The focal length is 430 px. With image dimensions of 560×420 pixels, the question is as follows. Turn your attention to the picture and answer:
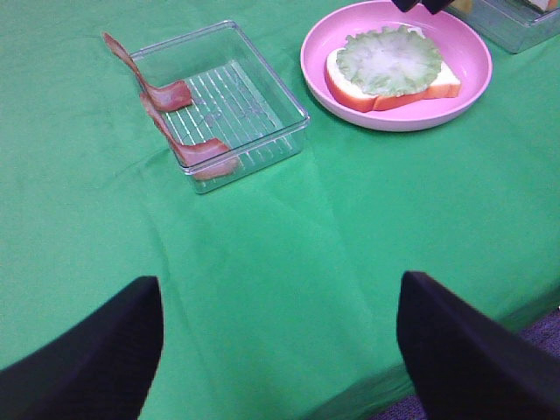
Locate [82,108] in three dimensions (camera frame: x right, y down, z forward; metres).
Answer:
(-0.228, -0.097, 0.508)

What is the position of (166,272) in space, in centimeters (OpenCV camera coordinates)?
(-9.9, 7.2, 38.2)

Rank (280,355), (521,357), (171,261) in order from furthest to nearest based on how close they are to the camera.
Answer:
(171,261)
(280,355)
(521,357)

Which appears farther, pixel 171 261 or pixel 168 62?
pixel 168 62

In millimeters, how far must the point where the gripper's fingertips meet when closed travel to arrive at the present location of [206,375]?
244

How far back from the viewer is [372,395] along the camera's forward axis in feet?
1.135

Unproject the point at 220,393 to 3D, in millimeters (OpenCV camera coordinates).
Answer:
(-43, 151, 324)

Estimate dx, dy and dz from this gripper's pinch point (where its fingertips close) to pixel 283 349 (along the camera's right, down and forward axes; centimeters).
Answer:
(0.4, 9.3, 22.0)

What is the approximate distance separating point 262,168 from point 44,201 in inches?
8.61

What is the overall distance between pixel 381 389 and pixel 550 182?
0.841 feet

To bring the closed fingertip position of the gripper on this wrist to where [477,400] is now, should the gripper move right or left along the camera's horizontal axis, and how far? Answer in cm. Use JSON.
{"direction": "right", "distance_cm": 3.6}

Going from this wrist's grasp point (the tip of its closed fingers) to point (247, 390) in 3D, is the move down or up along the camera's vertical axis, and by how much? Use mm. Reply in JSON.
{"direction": "down", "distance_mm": 117}

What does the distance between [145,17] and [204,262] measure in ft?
1.307

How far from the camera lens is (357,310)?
356 mm

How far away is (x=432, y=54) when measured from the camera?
490mm

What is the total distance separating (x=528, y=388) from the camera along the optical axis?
0.217 feet

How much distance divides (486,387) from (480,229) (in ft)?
1.150

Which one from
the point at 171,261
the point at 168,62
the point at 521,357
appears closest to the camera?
the point at 521,357

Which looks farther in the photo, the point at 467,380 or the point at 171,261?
the point at 171,261

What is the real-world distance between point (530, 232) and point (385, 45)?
258mm

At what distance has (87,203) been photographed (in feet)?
1.407

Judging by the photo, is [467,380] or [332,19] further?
[332,19]

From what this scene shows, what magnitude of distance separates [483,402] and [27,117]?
550 mm

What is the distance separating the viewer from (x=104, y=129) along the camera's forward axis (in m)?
0.487

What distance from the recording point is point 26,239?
408mm

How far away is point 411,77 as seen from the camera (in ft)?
1.550

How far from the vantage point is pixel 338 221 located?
1.326 ft
